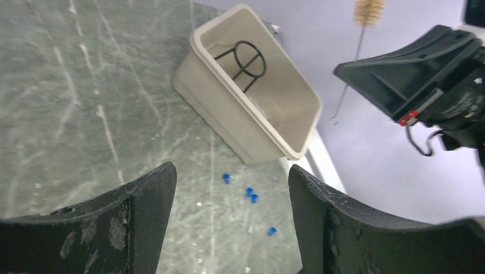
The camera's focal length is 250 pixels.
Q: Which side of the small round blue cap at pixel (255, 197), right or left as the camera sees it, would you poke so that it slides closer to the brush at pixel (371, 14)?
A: Left.
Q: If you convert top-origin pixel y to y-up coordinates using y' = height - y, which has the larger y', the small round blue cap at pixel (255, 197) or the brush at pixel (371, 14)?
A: The brush.
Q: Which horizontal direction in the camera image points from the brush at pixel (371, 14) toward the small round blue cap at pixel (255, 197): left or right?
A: Left.
